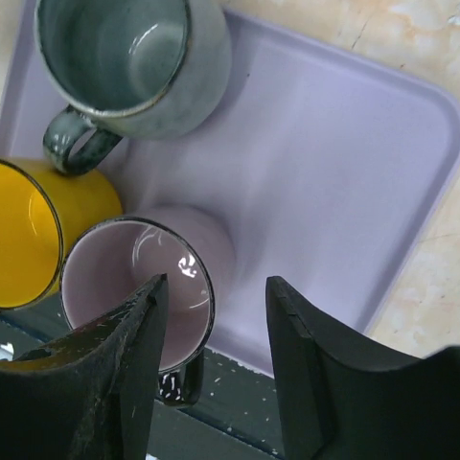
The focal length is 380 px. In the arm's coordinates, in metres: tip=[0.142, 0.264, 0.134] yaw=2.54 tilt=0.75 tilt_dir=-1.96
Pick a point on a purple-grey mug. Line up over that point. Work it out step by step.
Purple-grey mug: at (157, 248)
Where the gripper would land: (254, 237)
Error right in the picture ~ -0.068 m
Error up in the picture ~ -0.009 m
Picture right, in the arm's axes = (cos(yaw), sin(yaw)) = (cos(2.54), sin(2.54)) = (-0.824, 0.566)
Picture up, in the arm's axes = (-sin(yaw), cos(yaw)) = (-0.566, -0.824)
Move = error right * picture right + error up * picture up = -0.068 * (-0.824, 0.566) + (-0.009) * (-0.566, -0.824) = (0.061, -0.031) m
New position = tip + move = (0.142, 0.264) + (0.061, -0.031) = (0.203, 0.233) m
Length of the move = sqrt(0.061**2 + (-0.031)**2) = 0.068 m
Lined up before the move (within 0.02 m)? 0.068 >= 0.02, so no
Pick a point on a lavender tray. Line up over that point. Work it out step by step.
Lavender tray: at (328, 152)
Where the gripper would land: (254, 237)
Error right in the picture ~ 0.049 m
Error up in the picture ~ 0.059 m
Picture right, in the arm's axes = (cos(yaw), sin(yaw)) = (cos(2.54), sin(2.54)) = (-0.824, 0.566)
Picture up, in the arm's axes = (-sin(yaw), cos(yaw)) = (-0.566, -0.824)
Move = error right * picture right + error up * picture up = 0.049 * (-0.824, 0.566) + 0.059 * (-0.566, -0.824) = (-0.074, -0.021) m
New position = tip + move = (0.142, 0.264) + (-0.074, -0.021) = (0.068, 0.243) m
Length of the move = sqrt((-0.074)**2 + (-0.021)**2) = 0.077 m
Lined up before the move (within 0.02 m)? 0.077 >= 0.02, so no
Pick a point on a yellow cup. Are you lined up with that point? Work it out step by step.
Yellow cup: at (7, 219)
Where the gripper would land: (254, 237)
Error right in the picture ~ -0.170 m
Error up in the picture ~ 0.012 m
Picture right, in the arm's axes = (cos(yaw), sin(yaw)) = (cos(2.54), sin(2.54)) = (-0.824, 0.566)
Picture up, in the arm's axes = (-sin(yaw), cos(yaw)) = (-0.566, -0.824)
Move = error right * picture right + error up * picture up = -0.170 * (-0.824, 0.566) + 0.012 * (-0.566, -0.824) = (0.133, -0.106) m
New position = tip + move = (0.142, 0.264) + (0.133, -0.106) = (0.275, 0.158) m
Length of the move = sqrt(0.133**2 + (-0.106)**2) = 0.170 m
Lined up (within 0.02 m)? 0.170 >= 0.02, so no
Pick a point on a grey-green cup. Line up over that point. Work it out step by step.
Grey-green cup: at (138, 67)
Where the gripper would land: (254, 237)
Error right in the picture ~ -0.079 m
Error up in the picture ~ 0.117 m
Picture right, in the arm's axes = (cos(yaw), sin(yaw)) = (cos(2.54), sin(2.54)) = (-0.824, 0.566)
Picture up, in the arm's axes = (-sin(yaw), cos(yaw)) = (-0.566, -0.824)
Move = error right * picture right + error up * picture up = -0.079 * (-0.824, 0.566) + 0.117 * (-0.566, -0.824) = (-0.001, -0.141) m
New position = tip + move = (0.142, 0.264) + (-0.001, -0.141) = (0.141, 0.123) m
Length of the move = sqrt((-0.001)**2 + (-0.141)**2) = 0.141 m
Lined up before the move (within 0.02 m)? 0.141 >= 0.02, so no
